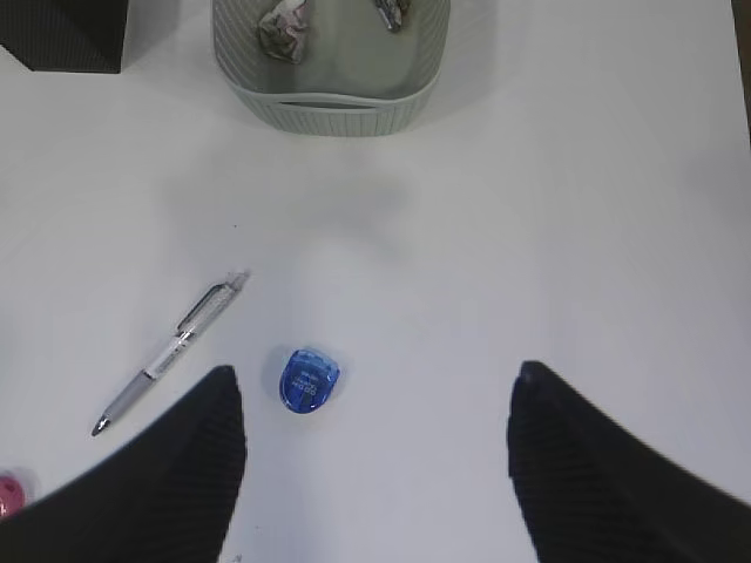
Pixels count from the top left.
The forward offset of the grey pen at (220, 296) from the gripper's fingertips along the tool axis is 27.3 cm.
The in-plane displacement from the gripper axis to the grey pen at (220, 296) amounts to 10.5 cm left and 12.4 cm down.
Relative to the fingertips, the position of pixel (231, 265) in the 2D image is higher.
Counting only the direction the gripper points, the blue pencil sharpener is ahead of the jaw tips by 23.4 cm.
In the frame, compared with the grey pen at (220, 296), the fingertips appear lower.
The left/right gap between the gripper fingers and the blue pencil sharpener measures 3.8 cm left.
